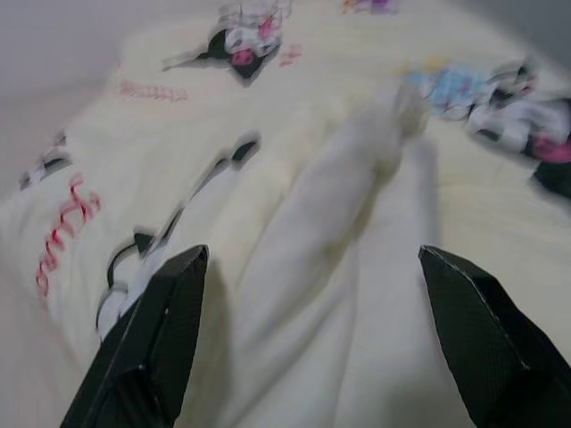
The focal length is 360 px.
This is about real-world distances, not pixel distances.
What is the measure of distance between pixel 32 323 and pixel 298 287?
1.089 ft

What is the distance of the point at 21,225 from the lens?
0.35 m

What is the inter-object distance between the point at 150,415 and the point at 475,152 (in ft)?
1.06

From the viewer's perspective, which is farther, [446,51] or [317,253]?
[446,51]

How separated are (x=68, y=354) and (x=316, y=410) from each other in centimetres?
28.3

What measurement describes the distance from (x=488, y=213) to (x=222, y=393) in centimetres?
23.2

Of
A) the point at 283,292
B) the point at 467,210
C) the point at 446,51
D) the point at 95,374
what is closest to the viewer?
the point at 95,374

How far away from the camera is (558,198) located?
265 mm

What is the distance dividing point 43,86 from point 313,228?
0.97 meters

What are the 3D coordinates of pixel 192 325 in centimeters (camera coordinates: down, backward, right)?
(2.9, -9.1, -2.4)

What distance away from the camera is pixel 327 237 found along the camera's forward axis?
0.14 meters

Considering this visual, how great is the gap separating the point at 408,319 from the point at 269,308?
0.160 ft

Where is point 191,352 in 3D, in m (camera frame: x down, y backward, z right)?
(0.035, -0.088, -0.023)

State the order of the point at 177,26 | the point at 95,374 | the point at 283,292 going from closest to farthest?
1. the point at 95,374
2. the point at 283,292
3. the point at 177,26

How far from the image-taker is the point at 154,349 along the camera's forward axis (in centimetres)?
7.0

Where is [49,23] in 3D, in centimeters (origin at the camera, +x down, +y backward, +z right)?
(-40.2, -78.4, -51.0)

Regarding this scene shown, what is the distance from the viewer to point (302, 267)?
0.13m

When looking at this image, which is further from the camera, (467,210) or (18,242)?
(18,242)

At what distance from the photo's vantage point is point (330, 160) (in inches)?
6.33

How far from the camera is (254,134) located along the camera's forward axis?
21.8cm

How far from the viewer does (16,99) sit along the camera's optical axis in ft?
2.84

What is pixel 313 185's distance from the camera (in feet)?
0.49
